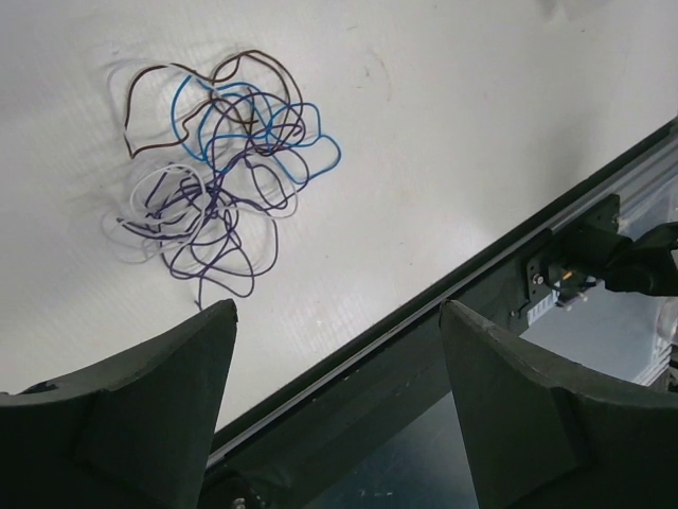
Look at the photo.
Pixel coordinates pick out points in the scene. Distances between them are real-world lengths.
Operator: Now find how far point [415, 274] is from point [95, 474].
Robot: 15.5 in
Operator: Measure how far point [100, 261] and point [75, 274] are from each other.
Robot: 0.7 in
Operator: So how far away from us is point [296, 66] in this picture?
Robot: 12.1 in
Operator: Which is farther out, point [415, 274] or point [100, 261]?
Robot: point [415, 274]
